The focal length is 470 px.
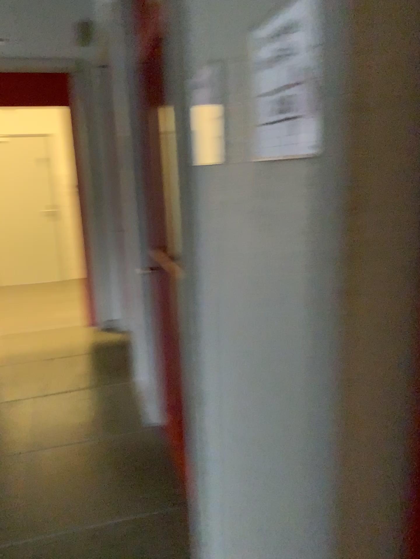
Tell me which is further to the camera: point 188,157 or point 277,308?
point 188,157

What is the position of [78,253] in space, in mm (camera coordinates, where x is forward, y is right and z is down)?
(4430, -1235, -190)

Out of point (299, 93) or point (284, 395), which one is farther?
point (284, 395)

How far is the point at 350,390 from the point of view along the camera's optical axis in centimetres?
64

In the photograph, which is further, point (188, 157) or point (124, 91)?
point (124, 91)

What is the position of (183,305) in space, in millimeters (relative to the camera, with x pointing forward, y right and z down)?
(1255, -68, 87)

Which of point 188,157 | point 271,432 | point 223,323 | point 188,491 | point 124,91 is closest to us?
point 271,432

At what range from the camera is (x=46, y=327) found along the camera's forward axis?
4.61 metres

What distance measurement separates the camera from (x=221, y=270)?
965mm

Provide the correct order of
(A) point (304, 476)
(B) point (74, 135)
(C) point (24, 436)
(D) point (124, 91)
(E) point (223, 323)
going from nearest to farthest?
(A) point (304, 476)
(E) point (223, 323)
(D) point (124, 91)
(C) point (24, 436)
(B) point (74, 135)

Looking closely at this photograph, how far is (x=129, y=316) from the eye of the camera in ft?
8.88

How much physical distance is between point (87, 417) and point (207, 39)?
8.31 ft

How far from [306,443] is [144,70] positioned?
1242mm

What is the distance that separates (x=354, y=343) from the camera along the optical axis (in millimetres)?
646

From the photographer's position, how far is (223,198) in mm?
911

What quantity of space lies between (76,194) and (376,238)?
4.06 metres

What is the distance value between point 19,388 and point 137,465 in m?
1.38

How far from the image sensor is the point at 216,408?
3.55 ft

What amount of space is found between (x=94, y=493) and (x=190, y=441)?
3.68 ft

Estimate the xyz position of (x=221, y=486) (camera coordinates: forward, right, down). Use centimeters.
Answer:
(111, 3, 51)

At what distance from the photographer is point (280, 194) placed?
0.71 m

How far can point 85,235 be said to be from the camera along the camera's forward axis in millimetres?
4371

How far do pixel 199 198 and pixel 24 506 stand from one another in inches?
72.2
